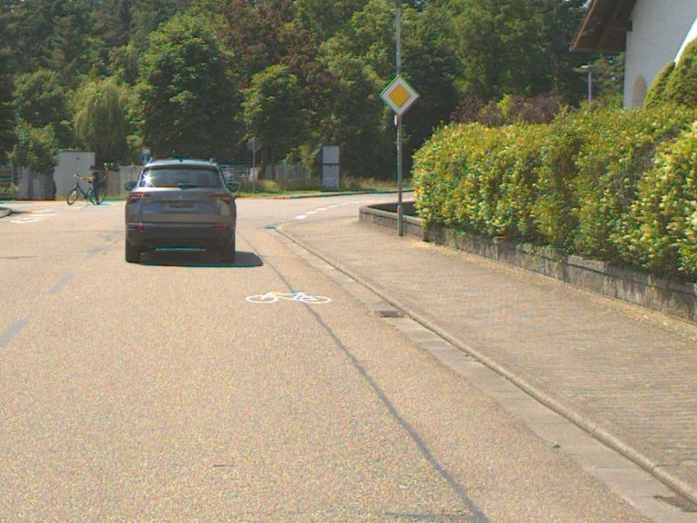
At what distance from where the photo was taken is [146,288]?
57.1ft

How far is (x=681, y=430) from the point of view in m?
8.37

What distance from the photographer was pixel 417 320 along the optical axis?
48.0 ft

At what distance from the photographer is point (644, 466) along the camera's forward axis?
760cm

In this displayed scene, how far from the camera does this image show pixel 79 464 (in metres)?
7.14

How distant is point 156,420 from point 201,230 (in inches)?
507

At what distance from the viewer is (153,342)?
1206 cm

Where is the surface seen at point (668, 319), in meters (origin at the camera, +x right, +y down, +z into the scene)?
(3.01, 0.51, 13.60)

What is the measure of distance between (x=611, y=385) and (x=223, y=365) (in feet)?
9.64

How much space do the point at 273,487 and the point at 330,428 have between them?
1.56 meters

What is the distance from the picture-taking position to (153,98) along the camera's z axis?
245ft

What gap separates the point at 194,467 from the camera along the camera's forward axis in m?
7.22

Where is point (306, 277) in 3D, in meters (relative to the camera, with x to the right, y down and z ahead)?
(-0.59, 0.20, 19.52)

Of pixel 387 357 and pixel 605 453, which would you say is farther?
pixel 387 357

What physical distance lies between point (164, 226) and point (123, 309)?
20.9 ft

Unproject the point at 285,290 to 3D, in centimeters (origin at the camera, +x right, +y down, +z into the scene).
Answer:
(-80, 34, 1755)

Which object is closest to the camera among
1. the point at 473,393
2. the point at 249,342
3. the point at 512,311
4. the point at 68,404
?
the point at 68,404

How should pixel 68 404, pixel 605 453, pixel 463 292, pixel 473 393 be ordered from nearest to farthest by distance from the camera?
pixel 605 453
pixel 68 404
pixel 473 393
pixel 463 292

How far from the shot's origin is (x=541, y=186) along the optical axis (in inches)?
690

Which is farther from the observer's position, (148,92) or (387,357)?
(148,92)

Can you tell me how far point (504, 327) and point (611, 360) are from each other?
94.4 inches

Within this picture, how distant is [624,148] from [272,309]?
404 centimetres

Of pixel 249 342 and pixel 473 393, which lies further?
pixel 249 342
